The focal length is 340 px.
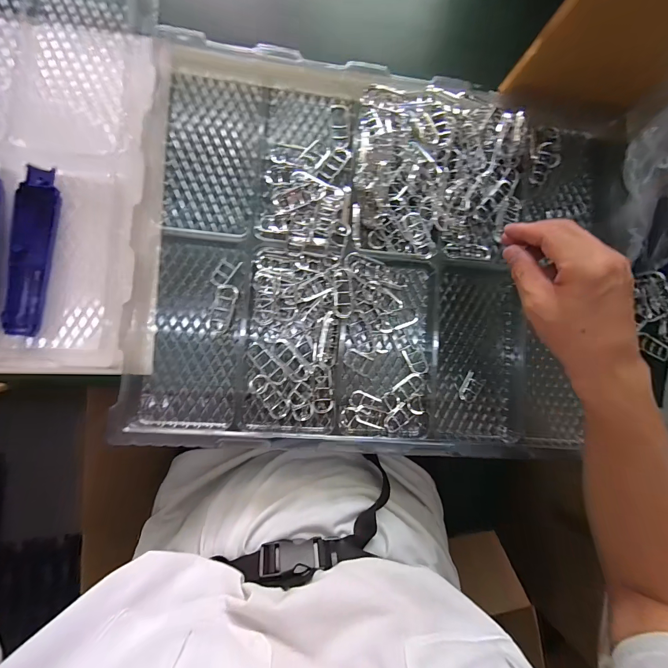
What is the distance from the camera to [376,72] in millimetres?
386

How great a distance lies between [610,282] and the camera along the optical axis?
0.815 feet

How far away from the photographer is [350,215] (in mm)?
371

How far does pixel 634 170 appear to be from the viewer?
38.3 cm

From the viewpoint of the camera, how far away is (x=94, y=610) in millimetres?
229

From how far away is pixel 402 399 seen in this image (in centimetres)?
37.8

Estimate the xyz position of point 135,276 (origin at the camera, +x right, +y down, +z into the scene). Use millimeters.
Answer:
(-201, -59, 339)

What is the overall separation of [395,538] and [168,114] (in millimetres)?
519

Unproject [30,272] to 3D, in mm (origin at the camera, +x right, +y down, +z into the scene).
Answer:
(-306, -62, 337)

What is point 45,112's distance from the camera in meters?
0.350

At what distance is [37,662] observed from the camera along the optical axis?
0.634ft

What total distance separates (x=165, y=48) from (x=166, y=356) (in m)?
0.336

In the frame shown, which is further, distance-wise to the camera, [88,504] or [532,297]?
[88,504]

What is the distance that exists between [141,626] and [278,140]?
0.461 metres

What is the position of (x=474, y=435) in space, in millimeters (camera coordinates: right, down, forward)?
(163, 118, 390)

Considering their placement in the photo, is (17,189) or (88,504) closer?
(17,189)

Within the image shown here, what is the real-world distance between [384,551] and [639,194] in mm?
489

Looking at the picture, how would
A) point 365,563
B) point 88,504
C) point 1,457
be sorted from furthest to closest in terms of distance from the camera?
point 1,457
point 88,504
point 365,563

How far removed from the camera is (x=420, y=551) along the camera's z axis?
0.361 metres

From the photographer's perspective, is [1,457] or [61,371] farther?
[1,457]

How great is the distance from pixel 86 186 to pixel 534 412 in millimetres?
562

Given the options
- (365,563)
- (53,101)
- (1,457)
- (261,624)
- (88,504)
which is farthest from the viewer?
(1,457)

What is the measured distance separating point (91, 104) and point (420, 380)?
0.465 meters
